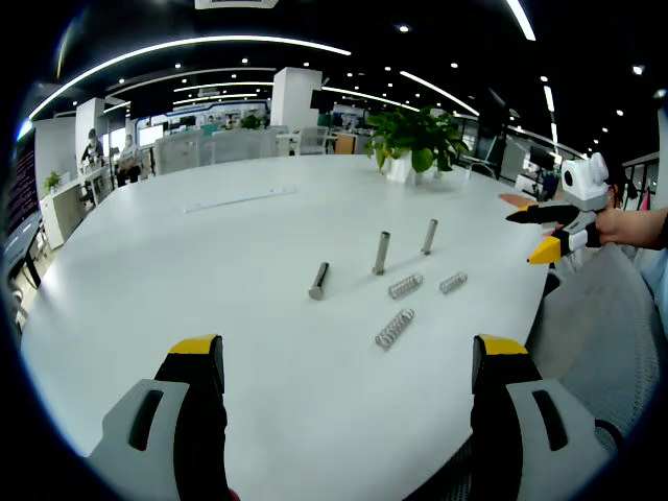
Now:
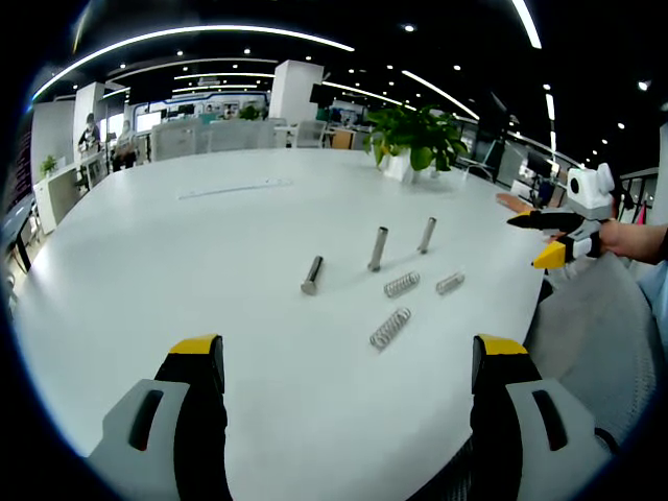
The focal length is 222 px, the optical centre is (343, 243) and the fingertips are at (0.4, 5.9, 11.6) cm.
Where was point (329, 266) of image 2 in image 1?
[335, 271]
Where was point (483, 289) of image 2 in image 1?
[487, 288]
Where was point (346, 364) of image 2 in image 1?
[351, 364]
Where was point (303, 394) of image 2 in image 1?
[309, 394]
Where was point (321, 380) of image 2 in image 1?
[328, 380]
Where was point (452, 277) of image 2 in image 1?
[455, 276]
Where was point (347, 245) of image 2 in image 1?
[350, 250]
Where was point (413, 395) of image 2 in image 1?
[417, 392]
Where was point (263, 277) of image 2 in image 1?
[270, 284]
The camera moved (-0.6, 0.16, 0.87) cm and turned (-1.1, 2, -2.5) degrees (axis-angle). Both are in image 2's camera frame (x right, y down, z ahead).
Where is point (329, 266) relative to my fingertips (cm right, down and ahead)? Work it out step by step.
Match in image 1: (335, 271)
Lens distortion: small
Without the rotation = (335, 271) rotated by (1.1, -2, 2.5) degrees = (326, 266)
Disparity in x = 326 - 329 = -3 px, too small to triangulate
Estimated depth ≈ 27.2 cm
Right of the camera = (x - centre x) × depth / focal length = (329 - 343) × 27.2 / 222 = -1.7 cm
Down from the camera = (y - centre y) × depth / focal length = (266 - 243) × 27.2 / 222 = 2.8 cm
Offset = (right, down, depth) - fingertips = (-1.7, 2.8, 27.2) - (0.4, 5.9, 11.6) = (-2.1, -3.1, 15.6) cm
Between the fingers? no
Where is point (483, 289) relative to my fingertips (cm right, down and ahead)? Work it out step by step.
Match in image 1: (487, 288)
Lens distortion: too large to triangulate
Estimated depth ≈ 27.1 cm
Right of the camera ≈ 20.5 cm
Down from the camera ≈ 6.7 cm
Offset = (right, down, depth) - fingertips = (20.5, 6.7, 27.1) - (0.4, 5.9, 11.6) = (20.1, 0.8, 15.5) cm
Between the fingers? no
